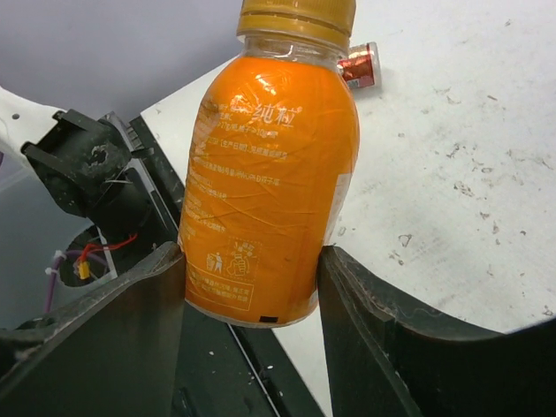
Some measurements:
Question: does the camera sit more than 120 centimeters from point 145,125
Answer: No.

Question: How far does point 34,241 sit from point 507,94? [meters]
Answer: About 0.620 meters, straight-line.

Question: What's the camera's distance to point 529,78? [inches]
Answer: Looks like 17.5 inches.

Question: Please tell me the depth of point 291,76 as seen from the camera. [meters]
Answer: Maybe 0.117 meters.

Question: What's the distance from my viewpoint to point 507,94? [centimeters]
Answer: Maybe 43.8 centimeters.

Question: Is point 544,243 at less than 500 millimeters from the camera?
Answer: Yes.

